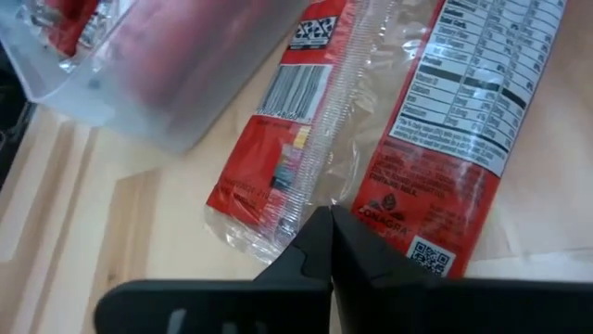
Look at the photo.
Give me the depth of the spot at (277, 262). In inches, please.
2.6 inches.
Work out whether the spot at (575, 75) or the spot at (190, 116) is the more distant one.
The spot at (190, 116).
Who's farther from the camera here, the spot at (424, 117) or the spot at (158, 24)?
The spot at (158, 24).
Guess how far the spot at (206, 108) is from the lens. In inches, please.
6.5 inches.
